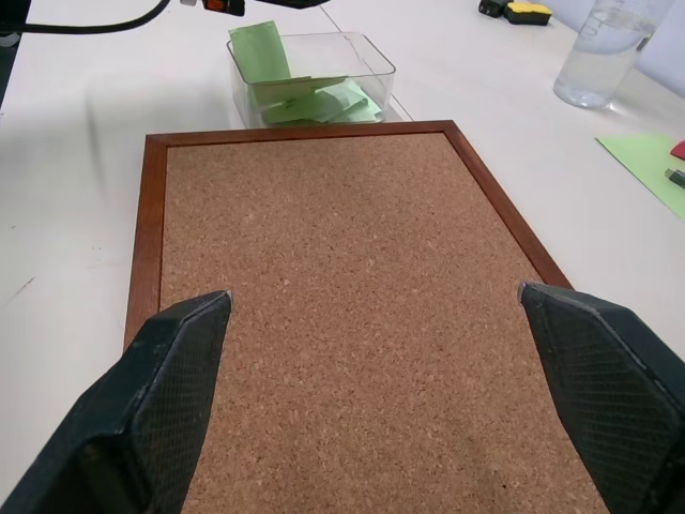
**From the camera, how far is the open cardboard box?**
I can't tell, because I don't see any open cardboard box.

**At what distance from the camera does pixel (202, 366) appear?**
The camera is 8.2 centimetres from pixel (202, 366).

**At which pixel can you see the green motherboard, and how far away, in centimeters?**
I can't find the green motherboard in this picture.

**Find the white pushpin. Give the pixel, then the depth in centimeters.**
I can't find the white pushpin in this picture.

**How far from the camera would you say the box is?**
It's about 35.8 centimetres away.

